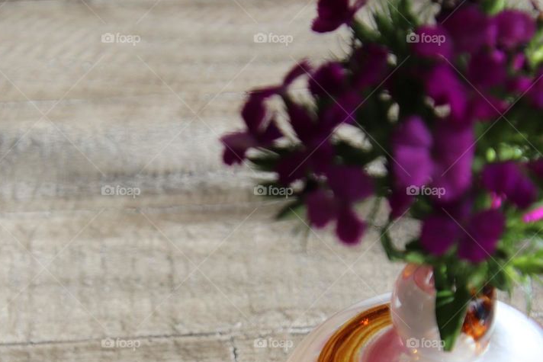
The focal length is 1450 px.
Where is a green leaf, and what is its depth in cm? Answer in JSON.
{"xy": [449, 308], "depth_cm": 34.1}
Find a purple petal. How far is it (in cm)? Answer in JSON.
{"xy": [453, 158], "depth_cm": 30.0}
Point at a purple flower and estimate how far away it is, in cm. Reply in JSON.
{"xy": [261, 120], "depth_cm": 32.0}
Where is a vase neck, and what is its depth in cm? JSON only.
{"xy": [425, 318], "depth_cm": 35.4}
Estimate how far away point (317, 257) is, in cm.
57.0
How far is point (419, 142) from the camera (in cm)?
30.1
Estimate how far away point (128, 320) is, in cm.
55.2
